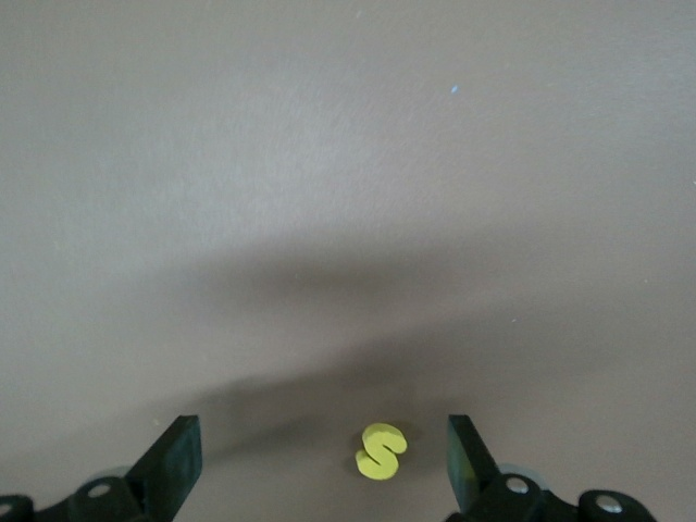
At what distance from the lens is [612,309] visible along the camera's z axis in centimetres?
21.1

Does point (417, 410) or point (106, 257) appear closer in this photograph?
point (106, 257)

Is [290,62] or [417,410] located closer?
[290,62]

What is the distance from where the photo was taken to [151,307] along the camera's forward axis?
7.41 inches

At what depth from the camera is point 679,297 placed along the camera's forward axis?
0.21 m

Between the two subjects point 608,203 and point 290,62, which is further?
point 608,203

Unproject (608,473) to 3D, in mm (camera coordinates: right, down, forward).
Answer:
(136, 110, 220)

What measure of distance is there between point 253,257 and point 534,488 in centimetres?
13.8

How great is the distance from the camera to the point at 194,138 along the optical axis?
0.18 metres

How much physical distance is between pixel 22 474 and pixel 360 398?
156 mm

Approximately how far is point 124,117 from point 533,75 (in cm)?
18.6

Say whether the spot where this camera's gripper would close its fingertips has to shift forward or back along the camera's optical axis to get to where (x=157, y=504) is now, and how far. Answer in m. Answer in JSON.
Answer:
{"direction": "back", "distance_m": 0.048}

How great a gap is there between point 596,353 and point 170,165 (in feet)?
0.74

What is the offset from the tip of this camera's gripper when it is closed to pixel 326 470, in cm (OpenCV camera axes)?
(-0.2, 3.7, 3.9)

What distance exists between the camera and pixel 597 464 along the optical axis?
21.9cm

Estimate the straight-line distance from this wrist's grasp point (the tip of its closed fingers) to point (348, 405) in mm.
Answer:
39

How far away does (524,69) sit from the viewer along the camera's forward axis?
0.20 meters

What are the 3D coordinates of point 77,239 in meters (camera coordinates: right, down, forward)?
(-0.120, -0.011, 0.183)

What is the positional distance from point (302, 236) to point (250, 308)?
0.04 meters

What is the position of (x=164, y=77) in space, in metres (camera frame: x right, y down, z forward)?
(-0.080, -0.081, 0.180)

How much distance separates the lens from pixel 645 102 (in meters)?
0.20

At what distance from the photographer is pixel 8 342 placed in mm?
184

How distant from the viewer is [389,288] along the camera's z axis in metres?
0.20

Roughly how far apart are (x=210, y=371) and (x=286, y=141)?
11.0cm

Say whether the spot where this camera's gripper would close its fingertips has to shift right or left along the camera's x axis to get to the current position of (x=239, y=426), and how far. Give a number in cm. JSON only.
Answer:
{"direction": "left", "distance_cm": 4.2}
